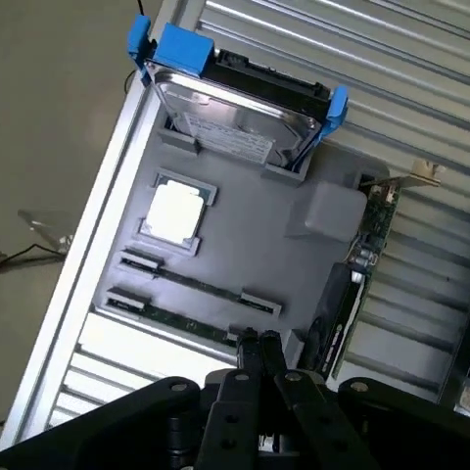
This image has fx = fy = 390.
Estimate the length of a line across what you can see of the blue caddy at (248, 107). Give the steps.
True size ≈ 11.2 cm
Edge pixels: (137, 67), (325, 135)
Size in pixels = √((325 - 137)² + (135 - 67)²) = 200 px
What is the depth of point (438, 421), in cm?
8.6
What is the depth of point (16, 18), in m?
1.245
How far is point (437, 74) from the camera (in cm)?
35.3
